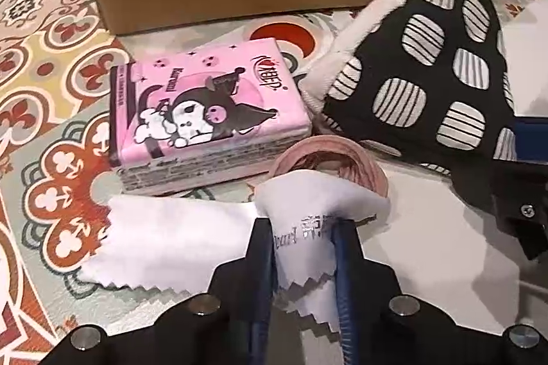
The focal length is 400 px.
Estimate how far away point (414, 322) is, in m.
0.072
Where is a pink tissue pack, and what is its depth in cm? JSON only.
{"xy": [206, 116], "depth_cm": 13.0}
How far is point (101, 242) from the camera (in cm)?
12.7
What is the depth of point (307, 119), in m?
0.136
